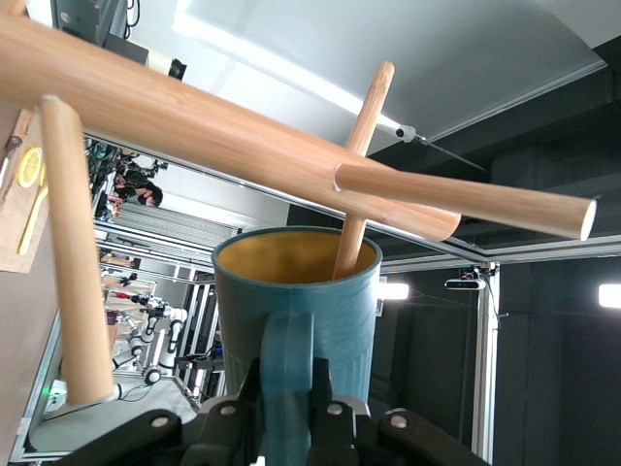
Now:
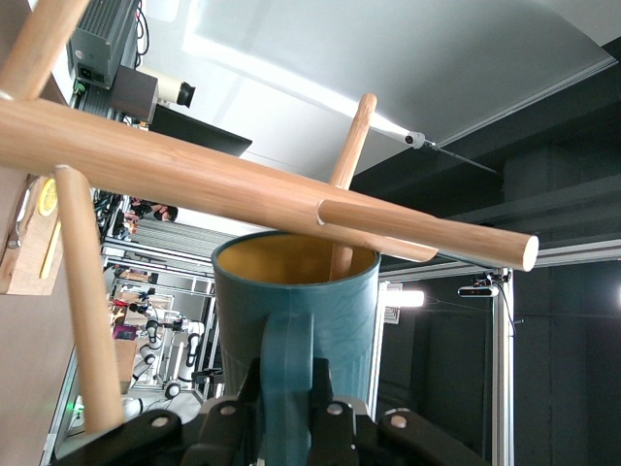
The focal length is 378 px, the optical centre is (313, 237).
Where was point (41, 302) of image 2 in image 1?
[18, 279]
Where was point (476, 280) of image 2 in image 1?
[464, 272]
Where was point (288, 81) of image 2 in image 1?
[281, 67]
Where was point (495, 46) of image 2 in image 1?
[489, 42]
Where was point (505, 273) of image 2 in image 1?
[492, 267]
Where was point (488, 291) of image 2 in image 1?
[475, 284]
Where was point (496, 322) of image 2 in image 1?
[481, 315]
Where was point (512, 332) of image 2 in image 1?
[497, 325]
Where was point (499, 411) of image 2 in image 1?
[480, 402]
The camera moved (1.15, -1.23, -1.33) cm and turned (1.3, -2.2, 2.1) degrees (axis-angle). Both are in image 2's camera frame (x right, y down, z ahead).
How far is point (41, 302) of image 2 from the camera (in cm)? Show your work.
Same point in image 1: (18, 279)
Lens distortion: small
Corrected for the turn = (18, 279) rotated by (-1.3, 2.2, -2.1) degrees = (42, 297)
Parallax in y = 297 - 302 = -5 px, too small to triangulate
Depth: about 81.1 cm
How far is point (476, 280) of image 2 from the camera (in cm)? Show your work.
Same point in image 1: (464, 272)
Lens distortion: small
Corrected for the turn = (464, 272) rotated by (-1.3, 2.2, -2.1) degrees = (483, 275)
Parallax in x = 483 - 476 = 7 px, too small to triangulate
Depth: about 109.6 cm
